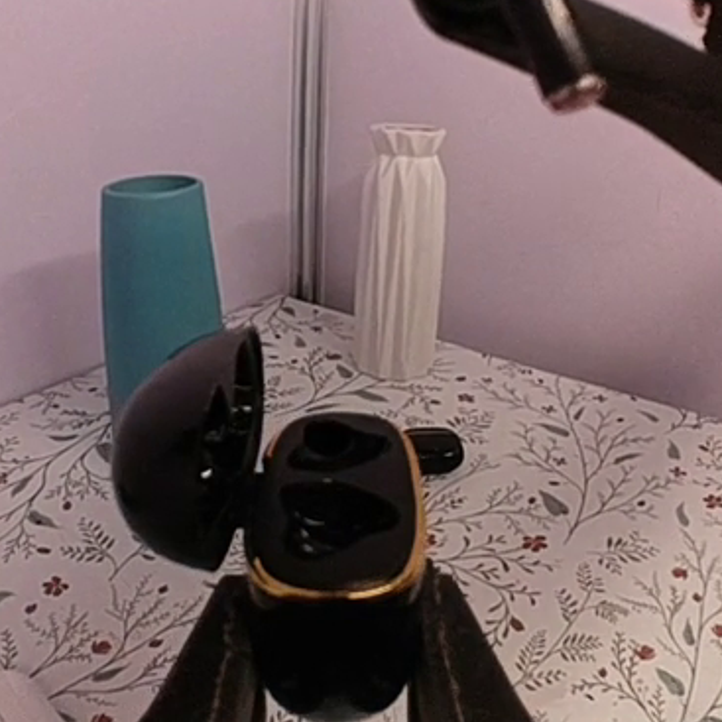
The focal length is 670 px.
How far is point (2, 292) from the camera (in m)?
0.546
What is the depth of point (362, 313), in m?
0.644
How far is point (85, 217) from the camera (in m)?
0.605
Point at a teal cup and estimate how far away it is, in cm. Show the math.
Position in the image: (158, 278)
Endpoints: (102, 300), (218, 290)
Apparent span = √((218 - 102)² + (300 - 290)²) = 116 px
Physical span ≈ 8.2 cm
Depth = focal length · physical span / apparent span = 670 · 8.2 / 116 = 47.4 cm
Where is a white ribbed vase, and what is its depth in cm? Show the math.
Position in the image: (404, 193)
Endpoints: (392, 379), (410, 126)
Apparent span = √((410 - 392)² + (379 - 126)²) = 254 px
Physical span ≈ 24.2 cm
Depth = focal length · physical span / apparent span = 670 · 24.2 / 254 = 63.8 cm
